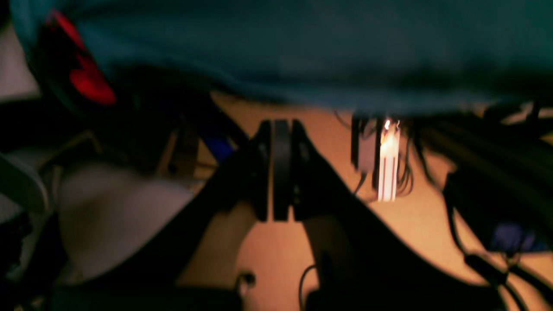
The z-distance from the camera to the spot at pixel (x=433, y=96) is 130 mm.
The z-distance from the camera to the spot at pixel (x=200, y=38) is 148 mm.
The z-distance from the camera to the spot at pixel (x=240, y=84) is 150 mm.
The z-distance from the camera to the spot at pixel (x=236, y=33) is 141 mm.
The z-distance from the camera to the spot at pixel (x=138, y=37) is 158 mm.
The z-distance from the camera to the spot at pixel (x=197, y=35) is 147 mm.
